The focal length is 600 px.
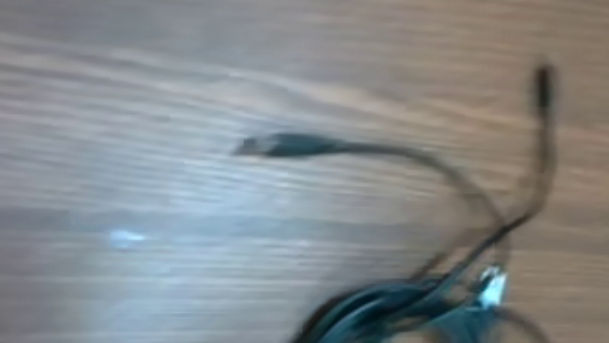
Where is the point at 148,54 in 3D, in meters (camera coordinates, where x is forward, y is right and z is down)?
(0.293, -0.069, -0.053)

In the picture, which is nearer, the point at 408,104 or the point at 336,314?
the point at 336,314

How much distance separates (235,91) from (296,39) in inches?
1.72

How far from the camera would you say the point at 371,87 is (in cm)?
32.8

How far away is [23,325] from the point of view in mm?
258

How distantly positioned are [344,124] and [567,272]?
170 millimetres

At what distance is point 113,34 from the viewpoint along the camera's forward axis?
29.0cm

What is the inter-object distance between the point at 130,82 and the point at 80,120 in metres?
0.03

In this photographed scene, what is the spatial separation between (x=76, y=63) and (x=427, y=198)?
181 millimetres

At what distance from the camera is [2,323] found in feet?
0.84

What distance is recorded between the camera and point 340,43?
32.7 centimetres

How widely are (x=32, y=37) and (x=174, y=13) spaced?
60 mm

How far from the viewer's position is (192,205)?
0.29m

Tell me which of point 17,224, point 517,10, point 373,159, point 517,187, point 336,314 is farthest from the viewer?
point 517,10

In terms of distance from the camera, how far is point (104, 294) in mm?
269

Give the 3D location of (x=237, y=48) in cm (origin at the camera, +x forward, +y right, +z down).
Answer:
(30.7, -3.1, -5.9)

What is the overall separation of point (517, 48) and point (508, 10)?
0.083 feet

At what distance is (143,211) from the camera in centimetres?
28.0

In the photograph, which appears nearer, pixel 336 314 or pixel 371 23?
pixel 336 314

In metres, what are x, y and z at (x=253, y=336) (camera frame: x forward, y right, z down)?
(0.285, -0.023, 0.078)

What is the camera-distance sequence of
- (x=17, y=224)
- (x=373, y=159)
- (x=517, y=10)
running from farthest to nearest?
(x=517, y=10), (x=373, y=159), (x=17, y=224)

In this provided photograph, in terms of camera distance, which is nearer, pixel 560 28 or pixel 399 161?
pixel 399 161

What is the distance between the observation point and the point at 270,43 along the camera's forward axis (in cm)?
31.3
